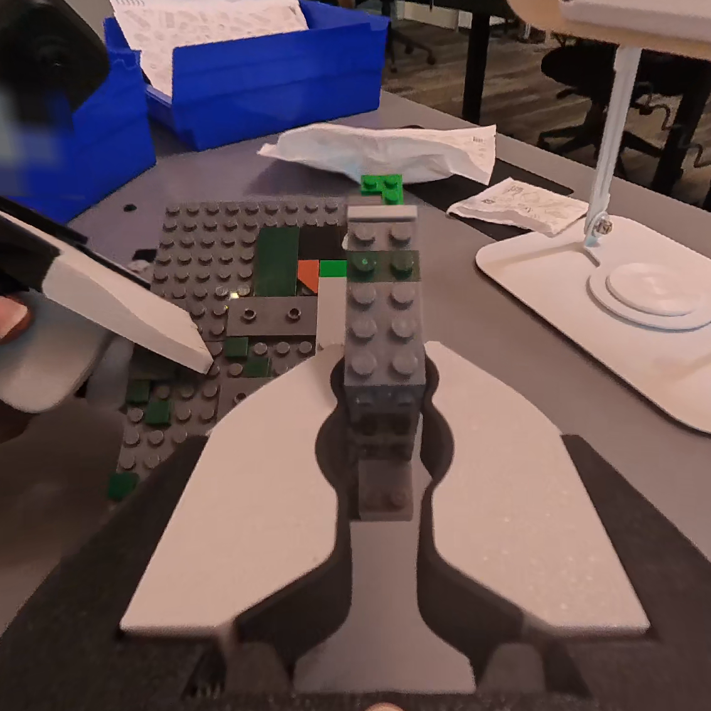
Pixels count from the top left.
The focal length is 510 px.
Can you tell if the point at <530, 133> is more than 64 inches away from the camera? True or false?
true
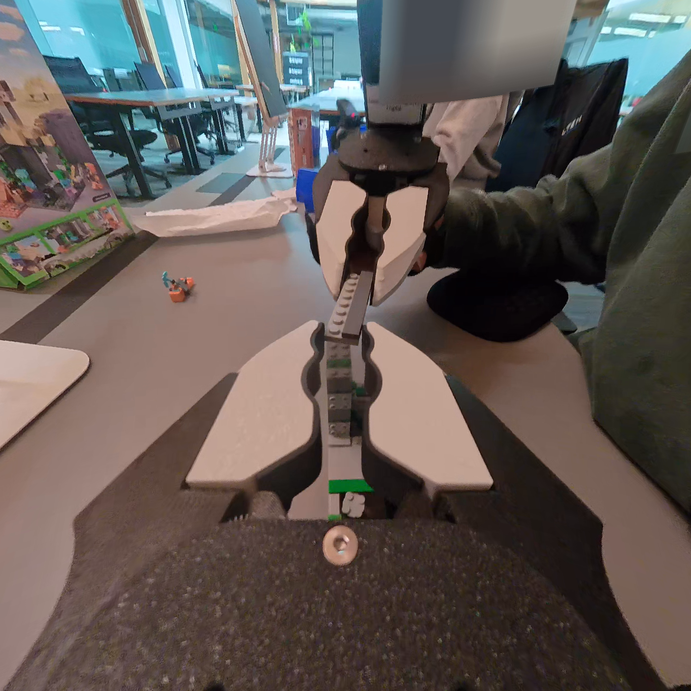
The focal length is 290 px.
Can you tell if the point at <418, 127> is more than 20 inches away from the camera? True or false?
false
